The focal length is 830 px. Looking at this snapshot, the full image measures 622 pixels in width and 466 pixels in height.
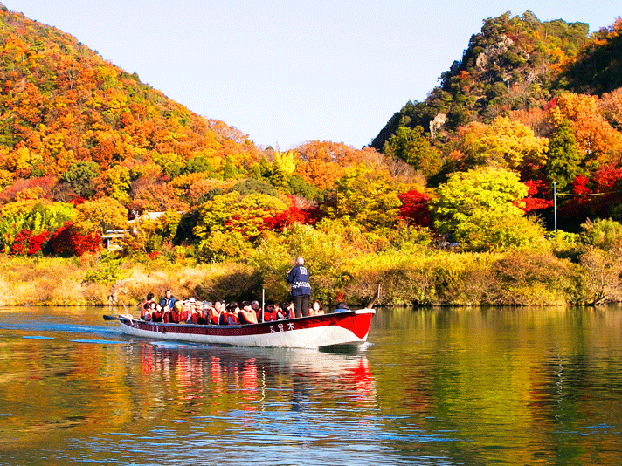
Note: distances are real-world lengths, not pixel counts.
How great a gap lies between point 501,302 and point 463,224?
7.90 m

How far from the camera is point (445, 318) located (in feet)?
131

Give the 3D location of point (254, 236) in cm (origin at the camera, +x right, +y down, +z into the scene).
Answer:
(-455, 31, 6695)

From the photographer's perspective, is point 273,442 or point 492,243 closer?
point 273,442

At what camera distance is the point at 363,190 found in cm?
6468

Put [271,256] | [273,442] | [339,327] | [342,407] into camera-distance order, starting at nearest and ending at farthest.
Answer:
1. [273,442]
2. [342,407]
3. [339,327]
4. [271,256]

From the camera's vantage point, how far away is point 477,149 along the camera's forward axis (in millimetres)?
73712

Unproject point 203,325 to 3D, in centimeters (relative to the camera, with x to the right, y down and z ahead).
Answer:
(-404, 350, 3139)

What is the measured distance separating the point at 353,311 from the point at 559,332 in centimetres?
921

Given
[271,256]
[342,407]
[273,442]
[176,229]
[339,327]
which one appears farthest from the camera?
[176,229]

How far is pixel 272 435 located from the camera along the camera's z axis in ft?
46.4

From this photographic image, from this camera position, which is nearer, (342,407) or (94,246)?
(342,407)

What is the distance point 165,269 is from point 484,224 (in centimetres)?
2380

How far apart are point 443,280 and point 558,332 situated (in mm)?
18015

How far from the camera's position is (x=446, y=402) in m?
16.8

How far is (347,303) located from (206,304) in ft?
49.8

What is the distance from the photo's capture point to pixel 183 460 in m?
12.4

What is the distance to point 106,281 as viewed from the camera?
63232mm

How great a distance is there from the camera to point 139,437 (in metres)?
14.2

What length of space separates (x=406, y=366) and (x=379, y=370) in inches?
38.3

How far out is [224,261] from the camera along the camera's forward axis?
195 ft

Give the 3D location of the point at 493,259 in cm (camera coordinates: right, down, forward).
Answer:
(1056, 154, 4865)

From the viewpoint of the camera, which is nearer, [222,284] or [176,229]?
[222,284]
